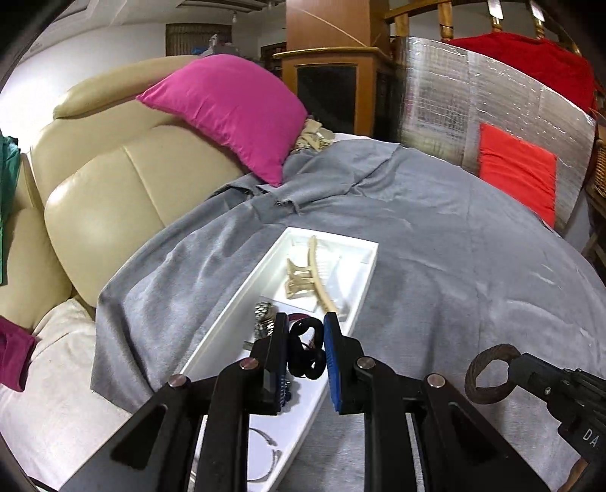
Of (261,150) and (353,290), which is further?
(261,150)

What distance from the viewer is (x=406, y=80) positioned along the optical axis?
2.299 feet

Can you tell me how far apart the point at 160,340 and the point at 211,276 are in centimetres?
12.3

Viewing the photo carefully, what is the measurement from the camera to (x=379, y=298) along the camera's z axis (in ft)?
0.947

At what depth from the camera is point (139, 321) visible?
0.278 metres

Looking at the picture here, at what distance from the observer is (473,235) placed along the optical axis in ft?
1.357

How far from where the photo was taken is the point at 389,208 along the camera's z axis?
0.481m

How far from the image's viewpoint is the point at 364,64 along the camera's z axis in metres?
0.604

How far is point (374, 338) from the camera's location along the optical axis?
0.814 feet

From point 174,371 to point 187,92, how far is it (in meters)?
0.494

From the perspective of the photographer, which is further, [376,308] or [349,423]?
[376,308]

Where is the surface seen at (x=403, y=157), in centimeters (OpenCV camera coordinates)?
(28.6, -29.2, 57.0)

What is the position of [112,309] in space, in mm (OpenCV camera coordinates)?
(-310, 81, 280)

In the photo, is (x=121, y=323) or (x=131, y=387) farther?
(x=121, y=323)

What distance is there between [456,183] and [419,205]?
15.3 cm

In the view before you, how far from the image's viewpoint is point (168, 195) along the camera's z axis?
39.0cm

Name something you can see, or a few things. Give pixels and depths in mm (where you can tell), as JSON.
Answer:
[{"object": "magenta pillow", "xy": [227, 110], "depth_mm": 382}, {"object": "black hair tie", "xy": [306, 354]}, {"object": "metal watch", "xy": [265, 318], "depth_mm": 269}, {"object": "grey cloth", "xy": [455, 246], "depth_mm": 380}, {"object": "red cushion", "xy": [515, 174]}, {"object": "cream sofa", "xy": [114, 197], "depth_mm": 319}]

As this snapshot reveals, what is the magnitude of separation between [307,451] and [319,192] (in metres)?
0.471
